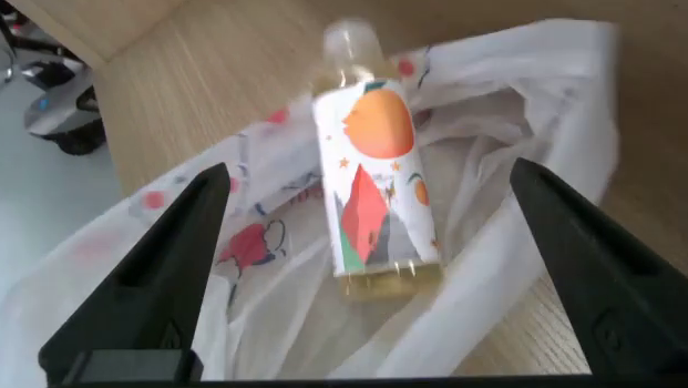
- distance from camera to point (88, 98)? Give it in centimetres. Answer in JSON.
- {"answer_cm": 134.9}
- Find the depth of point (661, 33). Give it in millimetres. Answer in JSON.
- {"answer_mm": 264}
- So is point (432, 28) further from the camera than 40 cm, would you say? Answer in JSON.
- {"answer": false}
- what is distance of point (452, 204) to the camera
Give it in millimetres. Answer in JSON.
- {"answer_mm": 227}
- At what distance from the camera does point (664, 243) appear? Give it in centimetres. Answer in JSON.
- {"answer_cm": 20.7}
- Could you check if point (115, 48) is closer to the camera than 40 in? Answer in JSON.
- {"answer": true}
